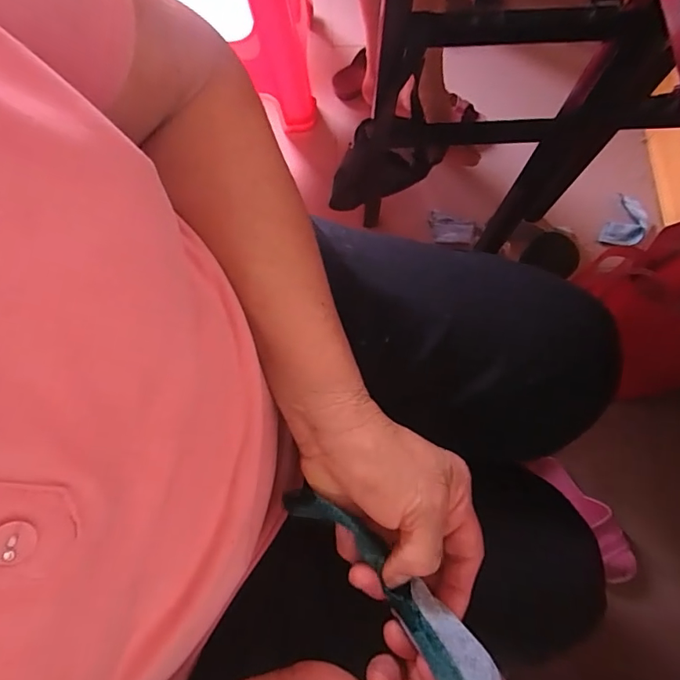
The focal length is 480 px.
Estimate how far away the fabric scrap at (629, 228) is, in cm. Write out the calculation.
Edge pixels: (631, 197), (606, 245)
Actual size ~ 11.8 cm
Size in pixels = sqrt((631 - 606)**2 + (245 - 197)**2) = 54 px
Depth = focal length * actual size / size in pixels = 480 * 11.8 / 54 = 104.9 cm
